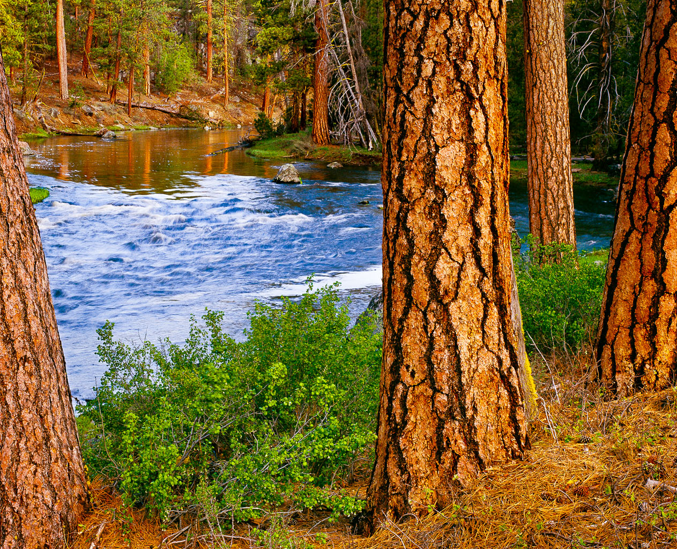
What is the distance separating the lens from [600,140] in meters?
21.5

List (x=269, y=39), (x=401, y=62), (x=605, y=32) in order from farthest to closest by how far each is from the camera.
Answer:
(x=269, y=39)
(x=605, y=32)
(x=401, y=62)

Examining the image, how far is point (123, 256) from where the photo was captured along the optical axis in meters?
14.2

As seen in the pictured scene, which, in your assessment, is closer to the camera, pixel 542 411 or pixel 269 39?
pixel 542 411

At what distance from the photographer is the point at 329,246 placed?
48.8 feet

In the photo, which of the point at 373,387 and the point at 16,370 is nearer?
the point at 16,370

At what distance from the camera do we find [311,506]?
125 inches

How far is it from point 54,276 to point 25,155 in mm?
16573

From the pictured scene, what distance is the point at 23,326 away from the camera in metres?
3.17

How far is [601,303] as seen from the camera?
5.00 m

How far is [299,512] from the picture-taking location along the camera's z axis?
343cm

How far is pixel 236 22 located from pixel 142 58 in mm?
16518

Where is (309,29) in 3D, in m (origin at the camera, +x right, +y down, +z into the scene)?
(-1.32, -10.68, 28.00)

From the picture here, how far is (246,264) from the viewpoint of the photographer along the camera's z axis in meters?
13.7

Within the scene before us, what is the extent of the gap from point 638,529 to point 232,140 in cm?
3868

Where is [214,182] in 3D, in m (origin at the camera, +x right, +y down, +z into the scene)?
(-4.49, -3.29, 22.65)

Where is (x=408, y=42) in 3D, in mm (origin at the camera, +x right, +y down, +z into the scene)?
(305, -1013, 2815)

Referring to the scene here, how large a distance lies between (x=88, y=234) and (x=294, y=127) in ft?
67.8

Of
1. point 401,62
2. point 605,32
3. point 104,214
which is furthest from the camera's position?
point 104,214

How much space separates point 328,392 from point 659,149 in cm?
238

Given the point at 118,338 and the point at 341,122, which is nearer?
the point at 118,338

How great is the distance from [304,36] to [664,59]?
26.1 metres

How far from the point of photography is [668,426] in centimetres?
317
